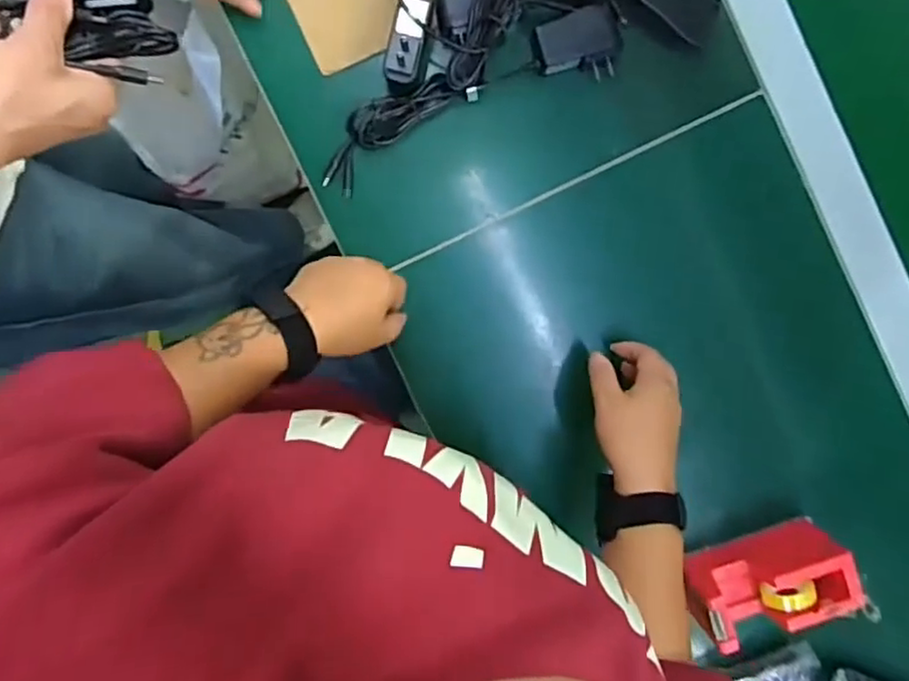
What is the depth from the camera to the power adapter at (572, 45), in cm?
59.6
